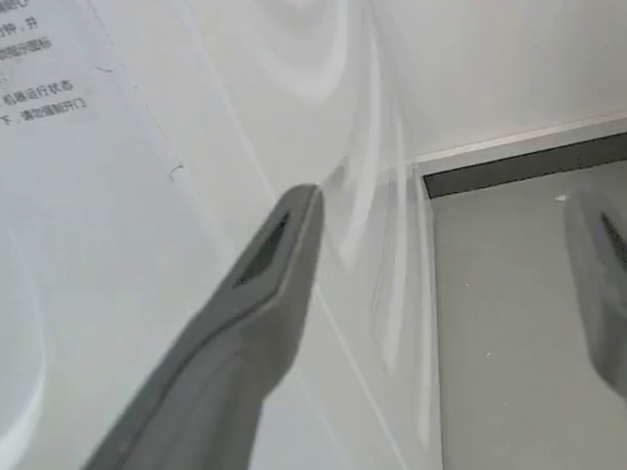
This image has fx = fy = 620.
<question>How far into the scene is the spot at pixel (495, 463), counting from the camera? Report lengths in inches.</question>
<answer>About 21.3 inches from the camera.</answer>
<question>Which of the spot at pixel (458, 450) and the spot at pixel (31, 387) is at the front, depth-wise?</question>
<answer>Should be the spot at pixel (31, 387).</answer>
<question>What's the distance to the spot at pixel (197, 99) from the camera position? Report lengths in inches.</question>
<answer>It's roughly 9.3 inches from the lens.</answer>
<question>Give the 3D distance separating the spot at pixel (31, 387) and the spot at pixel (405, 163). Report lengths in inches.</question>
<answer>Estimated: 17.7 inches.</answer>
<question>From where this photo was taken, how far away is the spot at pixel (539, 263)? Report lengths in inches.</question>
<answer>Roughly 27.2 inches from the viewpoint.</answer>
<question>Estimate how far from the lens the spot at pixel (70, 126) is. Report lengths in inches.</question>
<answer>Estimated at 8.3 inches.</answer>
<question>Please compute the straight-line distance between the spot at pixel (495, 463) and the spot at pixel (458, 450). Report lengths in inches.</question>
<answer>Roughly 1.4 inches in a straight line.</answer>
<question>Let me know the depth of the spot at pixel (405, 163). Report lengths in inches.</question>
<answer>Maybe 26.8 inches.</answer>
